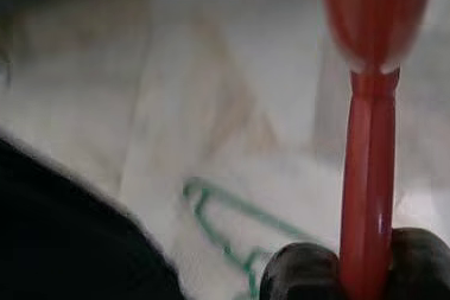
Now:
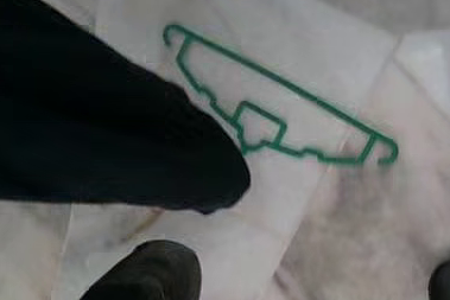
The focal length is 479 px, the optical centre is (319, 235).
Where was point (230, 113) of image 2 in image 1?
[244, 260]
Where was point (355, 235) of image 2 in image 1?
out of view
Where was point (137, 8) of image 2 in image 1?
[160, 166]
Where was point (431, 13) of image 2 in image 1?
[427, 176]
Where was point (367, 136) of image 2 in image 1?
hidden
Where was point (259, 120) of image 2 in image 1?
hidden
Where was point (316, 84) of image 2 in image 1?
[324, 236]
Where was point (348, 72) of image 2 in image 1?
hidden
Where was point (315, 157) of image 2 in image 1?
out of view
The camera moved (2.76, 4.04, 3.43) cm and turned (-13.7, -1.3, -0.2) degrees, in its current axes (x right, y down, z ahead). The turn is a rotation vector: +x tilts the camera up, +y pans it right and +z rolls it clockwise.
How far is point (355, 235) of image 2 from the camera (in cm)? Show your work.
Match in image 1: out of view, so can't triangulate
Estimated depth ≈ 63.4 cm
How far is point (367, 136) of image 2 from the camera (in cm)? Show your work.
Match in image 1: hidden, so can't triangulate
Estimated depth ≈ 62.4 cm
